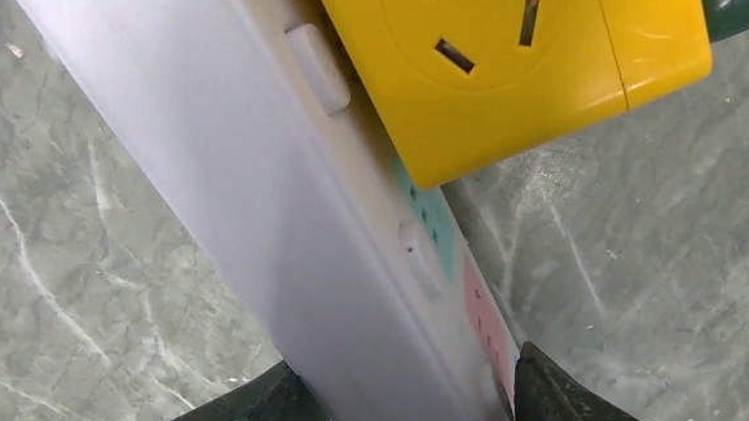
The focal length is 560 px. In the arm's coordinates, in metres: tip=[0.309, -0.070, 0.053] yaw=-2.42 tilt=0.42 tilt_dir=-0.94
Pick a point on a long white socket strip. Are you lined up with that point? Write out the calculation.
Long white socket strip: at (272, 171)
Spot straight below the gripper: (424, 350)
Gap right in the picture ≈ -0.024 m
Gap up in the picture ≈ 0.059 m
Picture right, in the arm's axes = (cos(yaw), sin(yaw)) = (cos(-2.42), sin(-2.42)) = (-0.751, -0.661)
Picture up, in the arm's axes = (-sin(yaw), cos(yaw)) = (0.661, -0.751)
Move = gap right · picture right + gap up · picture up = -0.024 · (-0.751, -0.661) + 0.059 · (0.661, -0.751) = (0.057, -0.028) m
Target = tip + move = (0.309, -0.070) + (0.057, -0.028) = (0.366, -0.098) m
Length of the move = √(0.057² + (-0.028)²) = 0.064 m
Lined up (within 0.02 m)? 0.064 ≥ 0.02, so no
